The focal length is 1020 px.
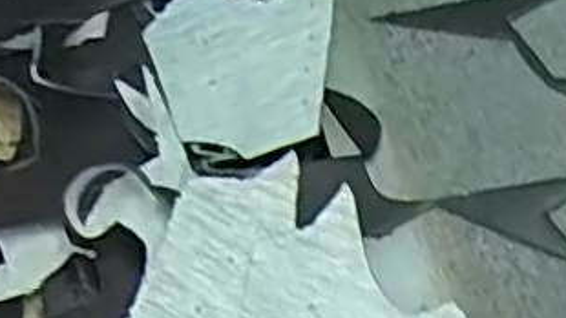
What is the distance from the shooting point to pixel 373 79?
0.485 m

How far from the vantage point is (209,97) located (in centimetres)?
51.6

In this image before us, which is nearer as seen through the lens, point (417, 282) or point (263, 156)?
point (417, 282)

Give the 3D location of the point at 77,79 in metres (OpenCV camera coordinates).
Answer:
(-0.101, -0.039, 0.517)

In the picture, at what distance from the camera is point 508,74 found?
0.478 meters

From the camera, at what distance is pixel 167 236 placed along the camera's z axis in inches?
17.42

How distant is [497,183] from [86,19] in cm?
23.7

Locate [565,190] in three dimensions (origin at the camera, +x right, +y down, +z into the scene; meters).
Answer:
(0.123, 0.014, 0.433)

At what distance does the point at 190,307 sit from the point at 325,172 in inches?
3.29

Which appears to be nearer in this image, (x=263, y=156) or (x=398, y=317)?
(x=398, y=317)

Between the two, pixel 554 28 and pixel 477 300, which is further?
pixel 554 28

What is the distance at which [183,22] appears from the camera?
536mm

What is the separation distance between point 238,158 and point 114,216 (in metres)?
0.065

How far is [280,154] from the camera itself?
45.8 cm

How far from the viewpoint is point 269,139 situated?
477 millimetres

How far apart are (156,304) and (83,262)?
57 mm

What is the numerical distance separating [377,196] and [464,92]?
0.229ft

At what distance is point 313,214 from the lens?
1.425ft

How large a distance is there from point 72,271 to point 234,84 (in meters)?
0.120

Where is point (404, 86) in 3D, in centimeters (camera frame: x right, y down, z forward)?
(5.8, -3.4, 48.0)

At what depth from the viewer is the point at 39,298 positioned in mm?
471
